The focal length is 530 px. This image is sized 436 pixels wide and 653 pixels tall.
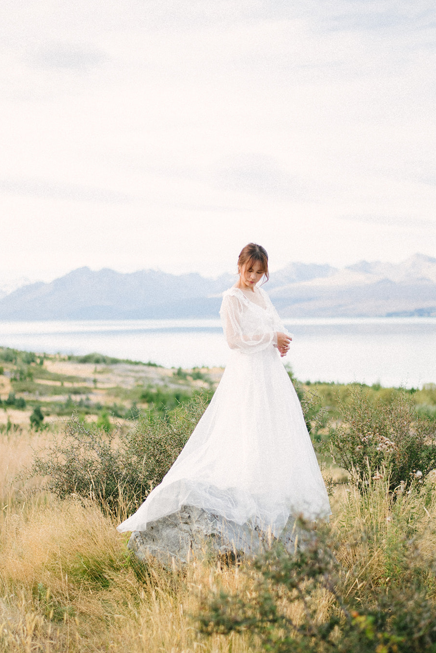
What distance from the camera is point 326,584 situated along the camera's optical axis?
2335 millimetres

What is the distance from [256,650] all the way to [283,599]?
0.46 m

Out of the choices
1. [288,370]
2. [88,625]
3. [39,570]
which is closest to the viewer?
[88,625]

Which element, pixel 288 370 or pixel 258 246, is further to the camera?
pixel 288 370

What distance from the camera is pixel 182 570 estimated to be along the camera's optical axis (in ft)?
12.7

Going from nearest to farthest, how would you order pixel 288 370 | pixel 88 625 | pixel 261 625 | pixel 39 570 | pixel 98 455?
1. pixel 261 625
2. pixel 88 625
3. pixel 39 570
4. pixel 98 455
5. pixel 288 370

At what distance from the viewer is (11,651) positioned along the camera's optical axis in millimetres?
2985

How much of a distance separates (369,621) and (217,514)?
2.08 m

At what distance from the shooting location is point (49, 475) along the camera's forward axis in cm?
659

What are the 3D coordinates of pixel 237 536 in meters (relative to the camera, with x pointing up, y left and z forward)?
(-1.56, -0.14, 3.85)

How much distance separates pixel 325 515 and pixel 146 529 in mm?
1386

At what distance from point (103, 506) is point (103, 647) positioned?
2453 millimetres

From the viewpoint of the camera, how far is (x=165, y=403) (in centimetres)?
1741

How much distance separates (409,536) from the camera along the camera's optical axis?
3.82 metres

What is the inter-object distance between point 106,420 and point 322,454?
6.57 metres

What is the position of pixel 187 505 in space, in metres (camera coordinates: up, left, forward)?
(-1.38, 0.24, 4.00)

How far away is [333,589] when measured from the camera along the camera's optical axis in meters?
2.29

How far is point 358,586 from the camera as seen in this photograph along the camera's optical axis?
140 inches

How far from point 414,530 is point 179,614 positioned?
1.94 m

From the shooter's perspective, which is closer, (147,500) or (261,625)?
(261,625)

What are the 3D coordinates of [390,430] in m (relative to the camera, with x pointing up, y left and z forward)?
(-1.26, -2.06, 6.34)

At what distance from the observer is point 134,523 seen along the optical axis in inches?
158

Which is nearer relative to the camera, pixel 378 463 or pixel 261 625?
pixel 261 625
